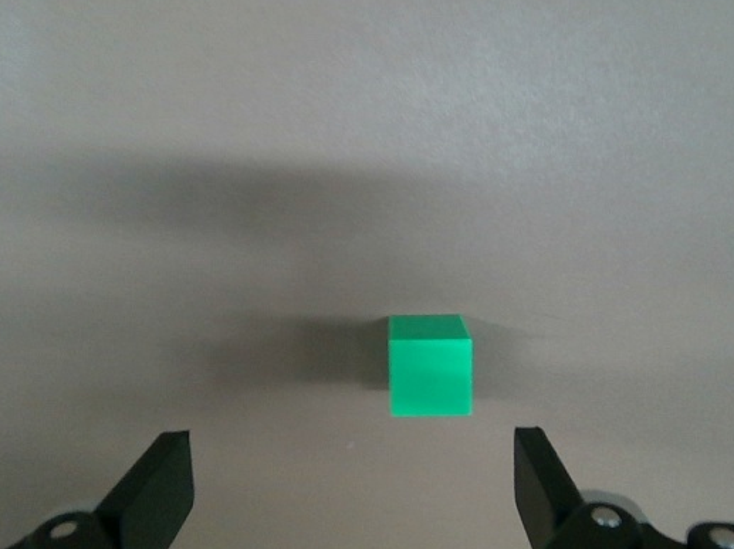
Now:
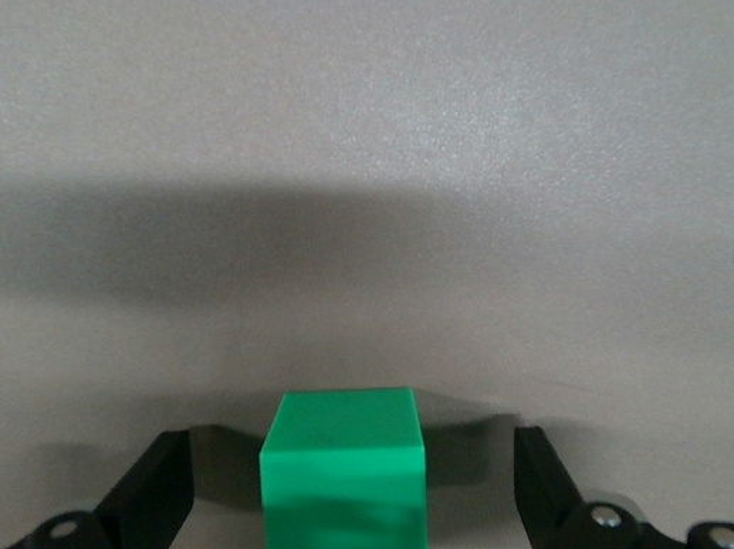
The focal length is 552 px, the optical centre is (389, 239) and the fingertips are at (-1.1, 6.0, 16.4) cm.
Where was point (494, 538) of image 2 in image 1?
[506, 394]
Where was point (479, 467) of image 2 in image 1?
[491, 356]
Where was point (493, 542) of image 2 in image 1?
[506, 397]
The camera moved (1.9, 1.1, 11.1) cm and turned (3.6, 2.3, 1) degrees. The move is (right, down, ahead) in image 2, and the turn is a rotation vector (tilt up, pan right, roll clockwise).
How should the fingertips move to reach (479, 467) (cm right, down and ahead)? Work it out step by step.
In image 1: (491, 356)
Lens distortion: small
Corrected for the turn = (491, 356) rotated by (-3.6, -2.3, -1) degrees = (472, 390)
Shift in y = 390 - 467 = -77 px
Pixels from centre = 390 - 239 = 151 px
Depth = (focal length * move down - pixels from centre * move ahead) / shift = (552 * 1.1 - 151 * 11.1) / (-77) = (607.2 - 1676.1) / (-77) = -1068.9 / (-77) = 13.9 cm
Right of the camera = (x - centre x) * depth / focal length = (479 - 389) * 13.9 / 552 = 2.3 cm
Down from the camera = (y - centre y) * depth / focal length = (467 - 239) * 13.9 / 552 = 5.7 cm
From the fingertips = (right, down, depth) - fingertips = (2.3, 5.7, 13.9) - (-1.1, 6.0, 16.4) = (3.4, -0.3, -2.5) cm
Between the fingers? maybe
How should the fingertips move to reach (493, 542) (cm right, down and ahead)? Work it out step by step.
In image 1: (506, 397)
Lens distortion: small
Corrected for the turn = (506, 397) rotated by (-3.6, -2.3, -1) degrees = (488, 432)
Shift in y = 432 - 542 = -110 px
Pixels from centre = 432 - 239 = 193 px
Depth = (focal length * move down - pixels from centre * move ahead) / shift = (552 * 1.1 - 193 * 11.1) / (-110) = (607.2 - 2142.3) / (-110) = -1535.1 / (-110) = 14.0 cm
Right of the camera = (x - centre x) * depth / focal length = (493 - 389) * 14.0 / 552 = 2.6 cm
Down from the camera = (y - centre y) * depth / focal length = (542 - 239) * 14.0 / 552 = 7.7 cm
From the fingertips = (right, down, depth) - fingertips = (2.6, 7.7, 14.0) - (-1.1, 6.0, 16.4) = (3.7, 1.7, -2.4) cm
Between the fingers? maybe
